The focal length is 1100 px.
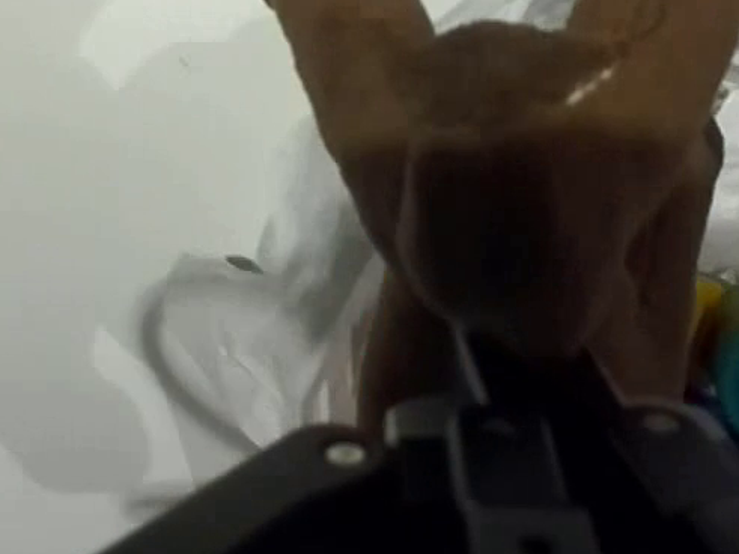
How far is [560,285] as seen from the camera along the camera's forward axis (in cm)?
13.6

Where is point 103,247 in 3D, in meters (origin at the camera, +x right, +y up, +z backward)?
(-0.103, 0.011, -0.421)

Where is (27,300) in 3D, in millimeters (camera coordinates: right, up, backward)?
(-134, -9, -427)

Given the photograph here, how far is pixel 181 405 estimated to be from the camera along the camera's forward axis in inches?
17.29

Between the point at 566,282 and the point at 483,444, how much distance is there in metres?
0.024

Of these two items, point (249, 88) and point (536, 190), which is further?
point (249, 88)

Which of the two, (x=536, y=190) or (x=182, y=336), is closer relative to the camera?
(x=536, y=190)

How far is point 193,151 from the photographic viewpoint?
0.411 metres

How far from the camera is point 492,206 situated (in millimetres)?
130

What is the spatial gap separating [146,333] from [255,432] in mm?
122

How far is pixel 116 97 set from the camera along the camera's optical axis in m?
0.405

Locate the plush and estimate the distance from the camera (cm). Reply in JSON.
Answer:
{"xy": [500, 119], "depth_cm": 12.8}

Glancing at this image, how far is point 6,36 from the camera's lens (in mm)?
398

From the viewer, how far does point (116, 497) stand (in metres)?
0.451

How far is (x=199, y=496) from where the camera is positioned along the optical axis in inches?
4.46

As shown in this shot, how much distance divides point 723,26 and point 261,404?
20.9 cm
